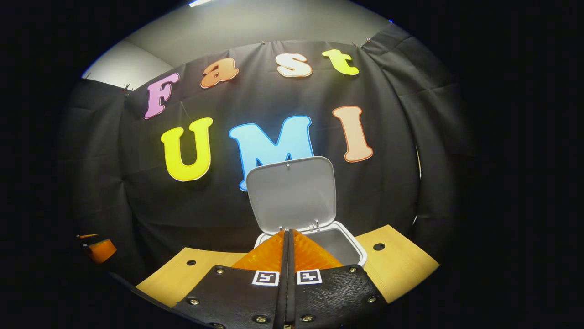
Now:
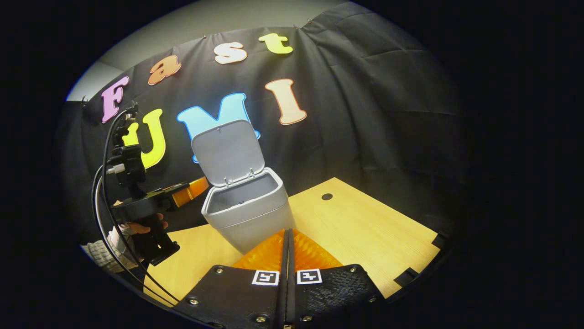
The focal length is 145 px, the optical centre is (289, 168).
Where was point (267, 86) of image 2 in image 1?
[335, 112]
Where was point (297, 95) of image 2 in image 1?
[365, 127]
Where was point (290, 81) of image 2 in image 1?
[359, 110]
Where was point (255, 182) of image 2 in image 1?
[317, 236]
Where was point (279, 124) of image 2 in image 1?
[344, 161]
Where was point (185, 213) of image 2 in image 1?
[214, 237]
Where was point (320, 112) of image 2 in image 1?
[385, 150]
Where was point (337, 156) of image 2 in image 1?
[395, 200]
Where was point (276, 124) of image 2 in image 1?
[341, 160]
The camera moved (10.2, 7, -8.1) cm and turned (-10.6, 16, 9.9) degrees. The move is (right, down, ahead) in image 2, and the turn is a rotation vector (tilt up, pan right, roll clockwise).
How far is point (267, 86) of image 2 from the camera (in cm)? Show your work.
Same point in image 1: (335, 112)
Lens distortion: too large to triangulate
Depth by eye ≈ 64.1 cm
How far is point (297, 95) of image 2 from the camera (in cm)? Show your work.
Same point in image 1: (365, 127)
Lens distortion: too large to triangulate
Depth by eye ≈ 70.6 cm
